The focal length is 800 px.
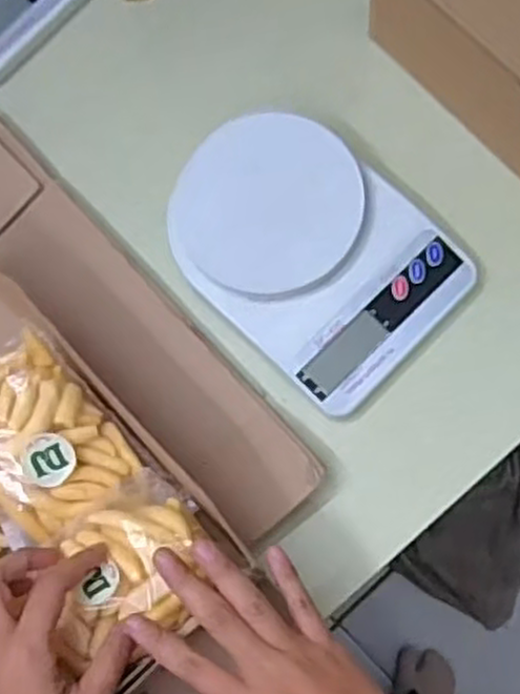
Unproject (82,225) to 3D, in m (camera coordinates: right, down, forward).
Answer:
(-0.116, -0.076, 0.546)

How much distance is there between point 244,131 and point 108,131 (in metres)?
0.115

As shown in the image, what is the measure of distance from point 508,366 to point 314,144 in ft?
0.592

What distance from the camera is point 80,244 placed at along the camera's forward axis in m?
0.539

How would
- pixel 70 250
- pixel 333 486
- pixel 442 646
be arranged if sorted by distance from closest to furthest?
pixel 333 486
pixel 70 250
pixel 442 646

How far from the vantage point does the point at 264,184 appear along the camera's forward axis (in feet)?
1.688

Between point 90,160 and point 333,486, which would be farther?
point 90,160

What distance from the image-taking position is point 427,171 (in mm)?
543

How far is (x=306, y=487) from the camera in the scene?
0.464 meters

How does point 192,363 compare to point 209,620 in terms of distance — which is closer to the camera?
point 209,620

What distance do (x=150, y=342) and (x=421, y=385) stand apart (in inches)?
6.80

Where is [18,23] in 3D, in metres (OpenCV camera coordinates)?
(-0.166, -0.217, 0.597)

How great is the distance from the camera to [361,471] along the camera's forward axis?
48.7cm

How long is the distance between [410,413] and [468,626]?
81.2cm

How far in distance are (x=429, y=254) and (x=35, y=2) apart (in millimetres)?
328

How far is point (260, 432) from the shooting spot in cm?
48.3

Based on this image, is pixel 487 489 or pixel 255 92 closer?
pixel 255 92

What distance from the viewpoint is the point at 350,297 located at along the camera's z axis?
1.634 feet

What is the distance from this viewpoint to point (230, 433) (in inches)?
19.13

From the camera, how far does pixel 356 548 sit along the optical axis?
0.468 metres

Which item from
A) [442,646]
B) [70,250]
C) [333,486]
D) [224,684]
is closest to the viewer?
[224,684]

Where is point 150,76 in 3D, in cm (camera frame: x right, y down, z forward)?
(-7.5, -18.3, 59.5)

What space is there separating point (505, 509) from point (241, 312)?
0.858 metres
